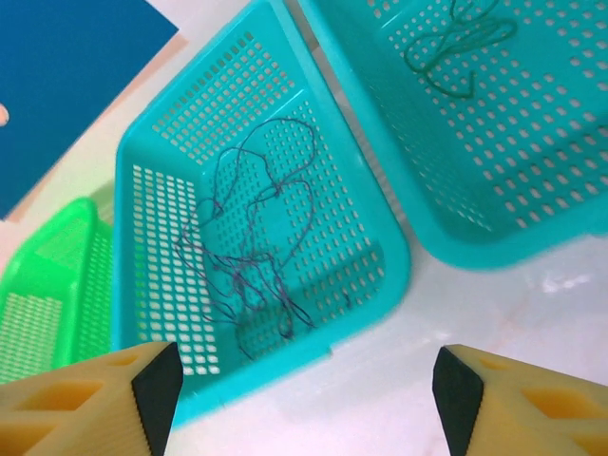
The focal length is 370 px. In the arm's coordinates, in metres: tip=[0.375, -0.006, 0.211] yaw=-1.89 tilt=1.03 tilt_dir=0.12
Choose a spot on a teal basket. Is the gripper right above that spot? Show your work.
Teal basket: pixel (256, 75)
Where the gripper would land: (482, 384)
Error right in the picture ~ -0.171 m
Error up in the picture ~ 0.325 m
Picture right, in the arm's axes = (cos(yaw), sin(yaw)) = (cos(-1.89), sin(-1.89)) = (-0.314, -0.949)
Picture up, in the arm's axes = (-sin(yaw), cos(yaw)) = (0.949, -0.314)
Move = error right * picture right + error up * picture up = -0.171 * (-0.314, -0.949) + 0.325 * (0.949, -0.314) = (0.362, 0.060) m
New position = tip + move = (0.375, -0.006) + (0.362, 0.060) = (0.737, 0.054) m
Length of the move = sqrt(0.362**2 + 0.060**2) = 0.367 m
Lined up (within 0.02 m)? 0.367 >= 0.02, so no
